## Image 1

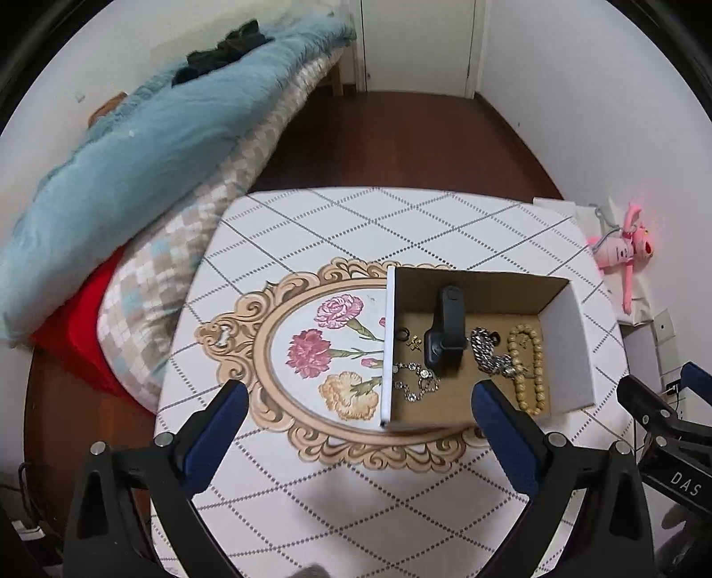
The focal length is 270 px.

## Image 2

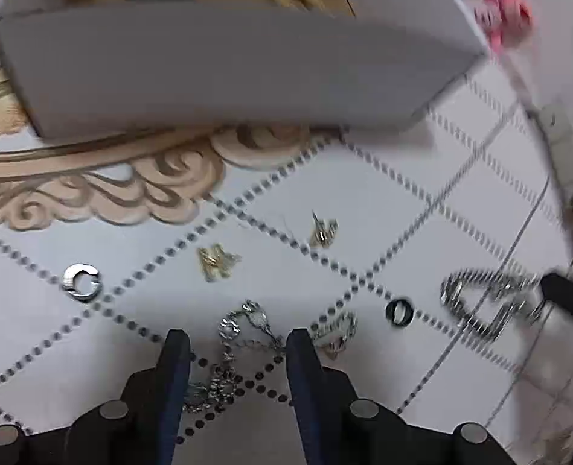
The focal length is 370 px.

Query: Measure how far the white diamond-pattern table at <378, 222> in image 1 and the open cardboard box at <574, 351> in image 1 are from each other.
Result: around 26.0 centimetres
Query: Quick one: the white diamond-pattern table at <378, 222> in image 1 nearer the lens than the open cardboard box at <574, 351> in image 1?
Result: no
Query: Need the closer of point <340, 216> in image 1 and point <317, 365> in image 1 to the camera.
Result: point <317, 365> in image 1
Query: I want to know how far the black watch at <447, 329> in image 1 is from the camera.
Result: around 20.2 centimetres
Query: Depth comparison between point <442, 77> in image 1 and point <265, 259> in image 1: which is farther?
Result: point <442, 77> in image 1
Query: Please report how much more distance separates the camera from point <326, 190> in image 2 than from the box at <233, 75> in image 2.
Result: around 4.1 centimetres
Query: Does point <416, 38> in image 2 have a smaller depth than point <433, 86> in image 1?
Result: yes
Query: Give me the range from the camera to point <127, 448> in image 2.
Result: around 6.2 centimetres
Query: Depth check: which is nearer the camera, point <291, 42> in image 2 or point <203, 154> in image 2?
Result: point <291, 42> in image 2
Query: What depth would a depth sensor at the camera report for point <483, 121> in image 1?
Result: around 135.9 centimetres
